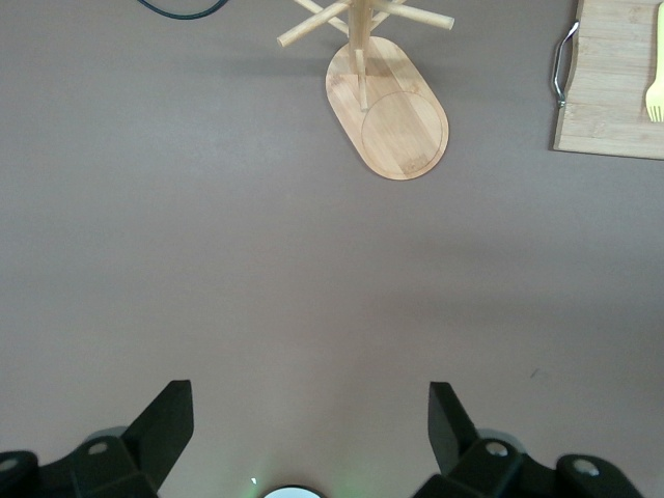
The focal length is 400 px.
the surface at (169, 217) behind the surface at (174, 425) (depth) (centimetres)	50.2
the surface at (31, 363) camera distance (centimetres)	68.9
the surface at (205, 425) depth beyond the surface at (376, 154) (centimetres)	9.6
distance camera to the surface at (367, 226) (centimetres)	63.1
the surface at (100, 433) observed depth (centimetres)	70.8
